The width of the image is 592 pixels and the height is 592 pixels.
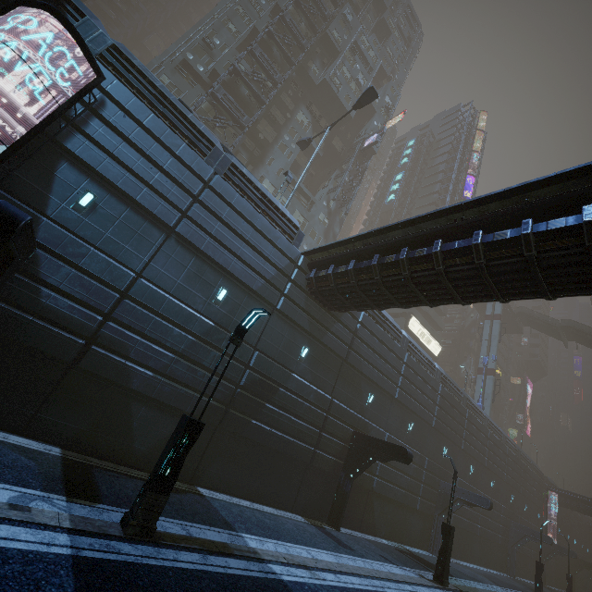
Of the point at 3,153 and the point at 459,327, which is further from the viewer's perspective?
the point at 459,327

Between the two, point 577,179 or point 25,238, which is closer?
point 25,238

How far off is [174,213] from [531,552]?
54.3 m

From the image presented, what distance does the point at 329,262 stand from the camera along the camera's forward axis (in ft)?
50.4

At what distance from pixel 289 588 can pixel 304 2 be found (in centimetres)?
5863

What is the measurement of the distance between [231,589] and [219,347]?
8128 millimetres

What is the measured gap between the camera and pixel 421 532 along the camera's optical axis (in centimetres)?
2195

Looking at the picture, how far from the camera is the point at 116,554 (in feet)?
17.9

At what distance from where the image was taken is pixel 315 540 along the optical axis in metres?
12.0

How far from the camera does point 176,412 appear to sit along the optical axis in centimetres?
1177

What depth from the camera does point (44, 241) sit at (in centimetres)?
949

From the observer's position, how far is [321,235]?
38250 mm

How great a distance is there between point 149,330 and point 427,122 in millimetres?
85525

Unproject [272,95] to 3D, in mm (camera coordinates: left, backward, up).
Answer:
(2493, -31281, 21164)

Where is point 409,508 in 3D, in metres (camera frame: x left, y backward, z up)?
(-8.13, -21.25, -15.24)

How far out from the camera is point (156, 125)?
1207 cm

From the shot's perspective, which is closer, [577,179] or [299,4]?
[577,179]

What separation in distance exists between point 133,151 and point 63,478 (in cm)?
1095

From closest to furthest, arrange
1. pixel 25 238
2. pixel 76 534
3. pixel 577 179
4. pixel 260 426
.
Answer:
pixel 76 534 → pixel 25 238 → pixel 577 179 → pixel 260 426

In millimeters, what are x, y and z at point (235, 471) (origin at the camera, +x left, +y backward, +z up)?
(2688, -13133, -7777)

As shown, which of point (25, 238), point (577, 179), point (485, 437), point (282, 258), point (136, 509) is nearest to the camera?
point (136, 509)

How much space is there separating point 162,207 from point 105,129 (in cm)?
322

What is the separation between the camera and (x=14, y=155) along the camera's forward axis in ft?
29.6
